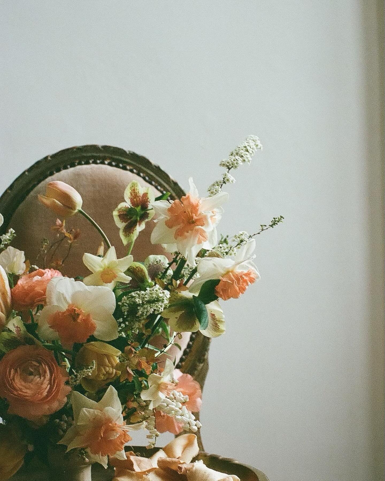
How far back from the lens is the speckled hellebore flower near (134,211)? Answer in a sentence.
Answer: It's 97.1cm away.
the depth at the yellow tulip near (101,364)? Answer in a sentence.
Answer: I'd estimate 88.3cm.
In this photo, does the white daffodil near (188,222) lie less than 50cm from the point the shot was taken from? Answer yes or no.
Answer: no
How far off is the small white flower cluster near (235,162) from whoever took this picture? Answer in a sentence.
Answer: It's about 92.1cm away.
